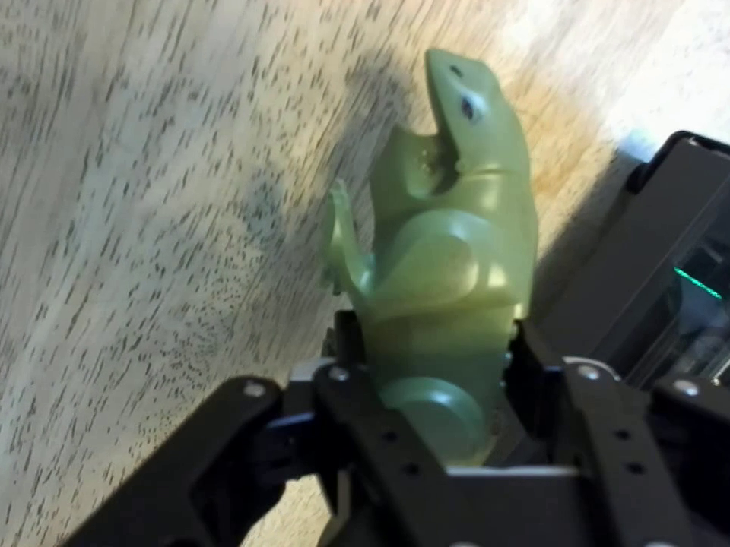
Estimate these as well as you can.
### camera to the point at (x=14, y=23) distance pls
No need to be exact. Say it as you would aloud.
One hundred twenty millimetres.

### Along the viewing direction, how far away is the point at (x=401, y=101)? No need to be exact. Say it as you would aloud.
One hundred eighty-eight millimetres.

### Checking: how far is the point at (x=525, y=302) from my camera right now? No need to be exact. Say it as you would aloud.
One hundred forty-two millimetres.

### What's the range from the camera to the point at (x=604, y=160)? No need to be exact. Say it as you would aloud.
Two hundred sixty-five millimetres.

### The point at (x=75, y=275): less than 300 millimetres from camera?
Yes.

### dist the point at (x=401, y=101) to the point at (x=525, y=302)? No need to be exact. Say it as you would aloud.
Eighty-four millimetres.

